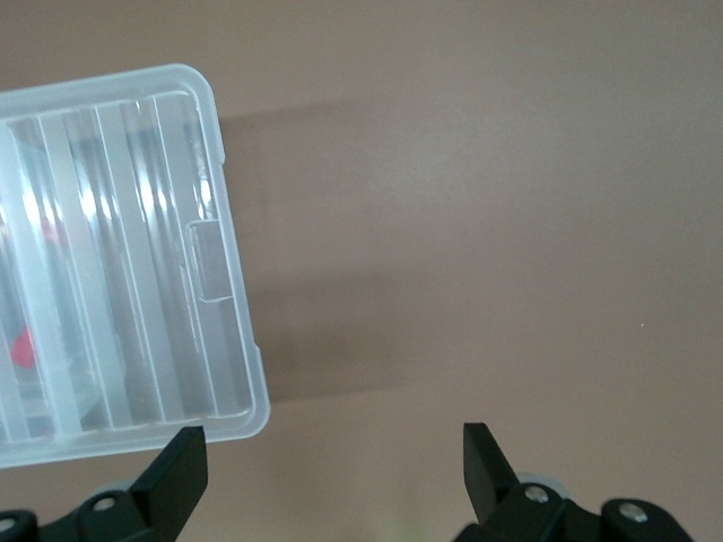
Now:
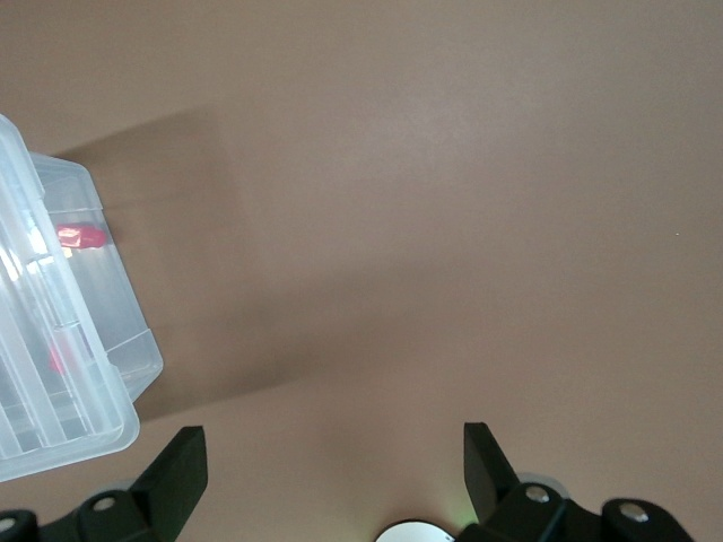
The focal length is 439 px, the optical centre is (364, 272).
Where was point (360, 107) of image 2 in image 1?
[366, 156]
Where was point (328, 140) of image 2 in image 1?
[329, 181]
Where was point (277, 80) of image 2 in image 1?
[290, 115]
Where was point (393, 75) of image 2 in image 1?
[403, 131]
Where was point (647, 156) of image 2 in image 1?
[625, 249]
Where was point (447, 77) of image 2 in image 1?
[453, 143]
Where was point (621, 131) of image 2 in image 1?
[605, 222]
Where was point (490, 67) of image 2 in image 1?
[495, 141]
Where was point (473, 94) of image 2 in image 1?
[475, 163]
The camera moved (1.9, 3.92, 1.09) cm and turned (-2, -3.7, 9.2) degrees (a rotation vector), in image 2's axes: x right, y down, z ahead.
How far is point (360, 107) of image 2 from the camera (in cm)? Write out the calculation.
Match in image 1: (366, 156)
Lens distortion: small
Without the rotation = (366, 156) rotated by (2, 3.7, -9.2) degrees = (374, 138)
Disparity in y = 138 - 107 = 31 px
Pixels from centre = 138 - 272 = -134 px
Depth = (focal length · move down - pixels from centre · move ahead) / disparity = (439 · 3.92 - (-134) · 1.09) / 31 = (1720.88 - (-146.06)) / 31 = 1866.94 / 31 = 60.2 cm
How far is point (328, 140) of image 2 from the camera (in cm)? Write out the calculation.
Match in image 1: (329, 181)
Lens distortion: small
Without the rotation = (329, 181) rotated by (2, 3.7, -9.2) degrees = (342, 170)
Disparity in y = 170 - 140 = 30 px
Pixels from centre = 170 - 272 = -102 px
Depth = (focal length · move down - pixels from centre · move ahead) / disparity = (439 · 3.92 - (-102) · 1.09) / 30 = (1720.88 - (-111.18)) / 30 = 1832.06 / 30 = 61.1 cm
